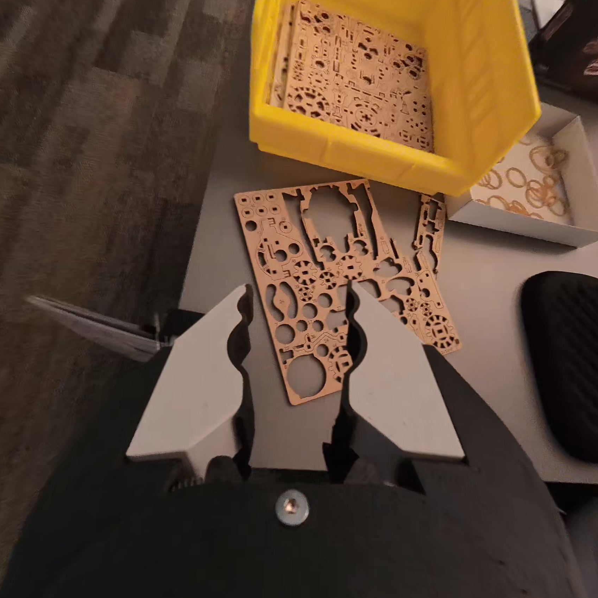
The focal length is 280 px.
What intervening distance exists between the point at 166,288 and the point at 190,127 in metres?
0.661

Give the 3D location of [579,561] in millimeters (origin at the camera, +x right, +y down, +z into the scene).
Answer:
(303, 283, 289)

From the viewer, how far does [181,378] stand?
8.0 cm

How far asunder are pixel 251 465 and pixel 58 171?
120.7cm

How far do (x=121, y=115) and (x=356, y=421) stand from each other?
1.402 m

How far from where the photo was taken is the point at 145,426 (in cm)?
6.7

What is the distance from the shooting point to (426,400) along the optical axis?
7.3 cm

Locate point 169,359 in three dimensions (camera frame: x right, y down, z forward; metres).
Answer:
(-0.040, 0.019, 0.087)

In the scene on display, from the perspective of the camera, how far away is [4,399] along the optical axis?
74.5 centimetres

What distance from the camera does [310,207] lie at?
0.264 metres

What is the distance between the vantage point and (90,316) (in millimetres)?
334

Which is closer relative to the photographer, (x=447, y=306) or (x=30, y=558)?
(x=30, y=558)

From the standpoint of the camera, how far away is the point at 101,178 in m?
0.987

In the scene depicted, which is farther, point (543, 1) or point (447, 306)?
point (543, 1)

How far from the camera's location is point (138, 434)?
0.065 meters

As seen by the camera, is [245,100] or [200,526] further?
[245,100]

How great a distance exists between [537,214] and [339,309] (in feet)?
0.936

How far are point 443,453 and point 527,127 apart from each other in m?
0.264

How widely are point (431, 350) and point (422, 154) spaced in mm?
217

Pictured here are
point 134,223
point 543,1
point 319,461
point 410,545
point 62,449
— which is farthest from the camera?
point 134,223

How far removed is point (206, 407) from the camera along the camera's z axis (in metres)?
0.072

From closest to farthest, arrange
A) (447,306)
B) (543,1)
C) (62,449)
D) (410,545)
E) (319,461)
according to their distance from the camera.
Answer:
(410,545)
(319,461)
(447,306)
(543,1)
(62,449)

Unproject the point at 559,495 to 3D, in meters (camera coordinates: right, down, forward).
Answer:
(0.316, 0.239, 0.329)
